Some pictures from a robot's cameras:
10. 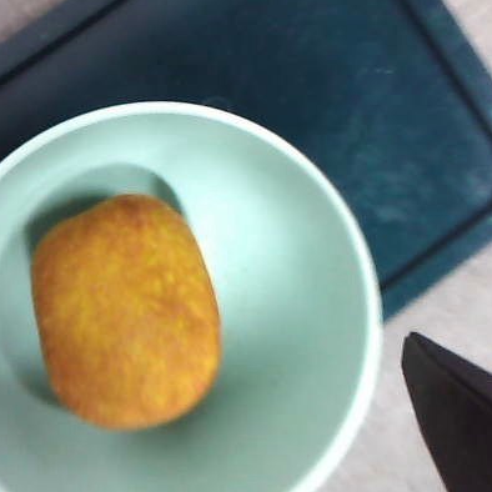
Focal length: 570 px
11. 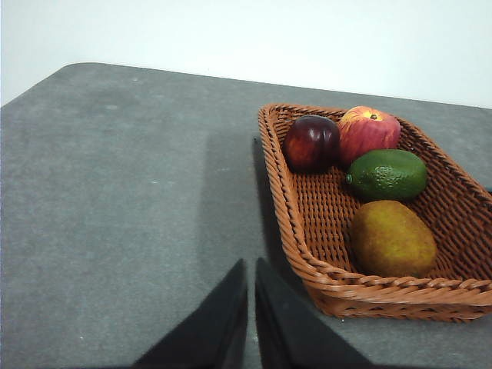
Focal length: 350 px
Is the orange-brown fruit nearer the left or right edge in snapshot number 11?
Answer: right
